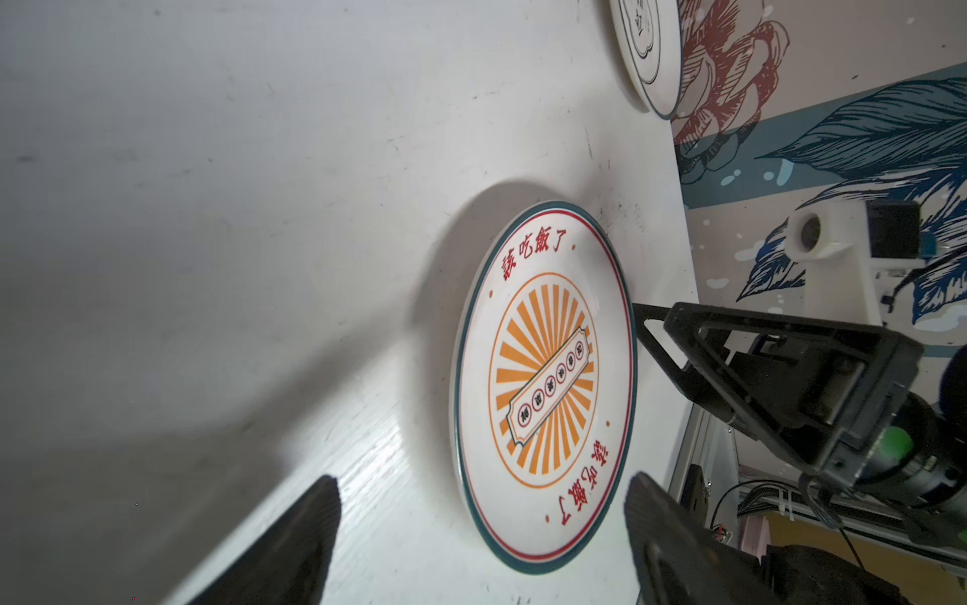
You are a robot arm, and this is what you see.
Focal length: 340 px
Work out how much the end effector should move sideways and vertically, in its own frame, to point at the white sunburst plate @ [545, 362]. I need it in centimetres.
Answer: To line the gripper up with the white sunburst plate @ [545, 362] in its own frame, it should move 4 cm right and 3 cm down.
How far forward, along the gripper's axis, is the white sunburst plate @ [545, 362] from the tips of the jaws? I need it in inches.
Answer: The white sunburst plate @ [545, 362]: 4 in.
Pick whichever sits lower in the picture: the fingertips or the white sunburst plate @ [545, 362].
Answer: The fingertips are lower in the picture.
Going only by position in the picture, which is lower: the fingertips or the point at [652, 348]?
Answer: In the picture, the fingertips appear lower than the point at [652, 348].
